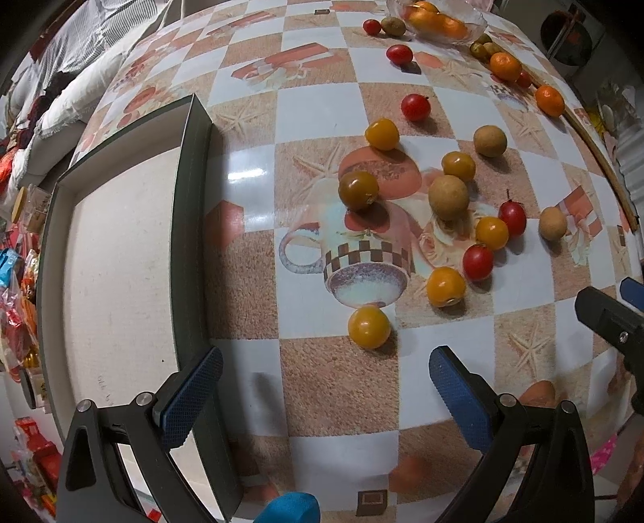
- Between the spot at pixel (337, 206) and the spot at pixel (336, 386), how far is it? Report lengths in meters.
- 0.103 m
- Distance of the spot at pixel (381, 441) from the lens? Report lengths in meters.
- 0.122 m
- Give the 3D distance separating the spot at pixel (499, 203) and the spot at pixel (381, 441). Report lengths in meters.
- 0.174 m
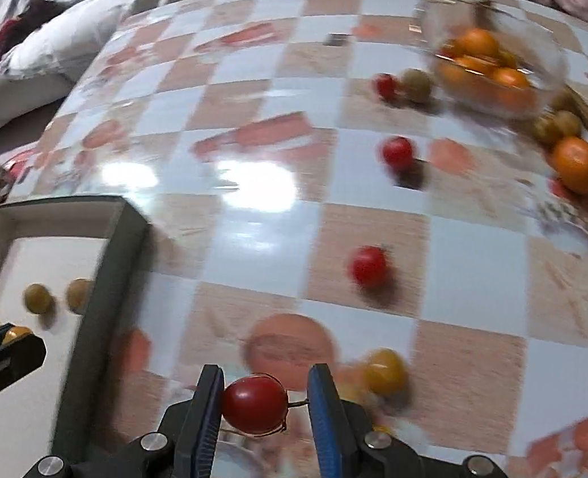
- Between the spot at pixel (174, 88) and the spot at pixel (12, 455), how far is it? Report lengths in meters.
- 0.376 m
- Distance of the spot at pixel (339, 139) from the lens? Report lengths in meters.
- 0.240 m
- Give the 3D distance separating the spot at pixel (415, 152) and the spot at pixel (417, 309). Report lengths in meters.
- 0.108 m
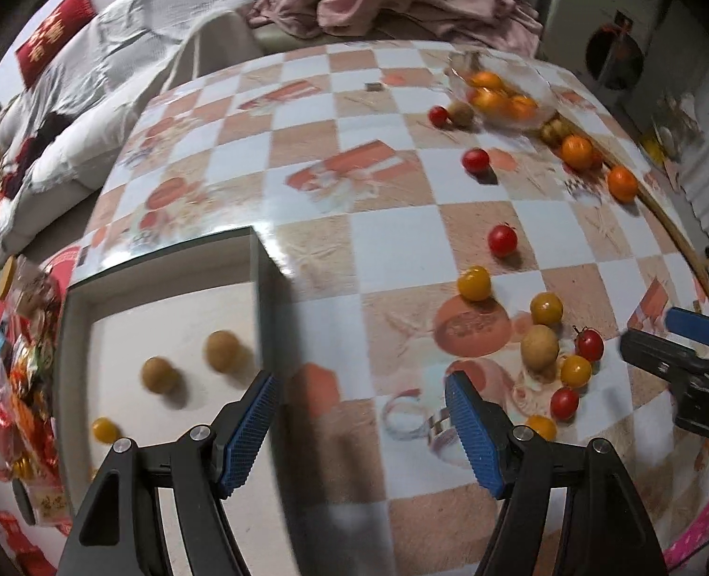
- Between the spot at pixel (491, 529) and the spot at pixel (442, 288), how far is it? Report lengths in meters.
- 0.161 m
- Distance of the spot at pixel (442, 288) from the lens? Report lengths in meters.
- 0.180 m
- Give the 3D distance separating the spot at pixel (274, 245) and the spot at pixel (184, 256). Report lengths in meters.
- 0.067 m
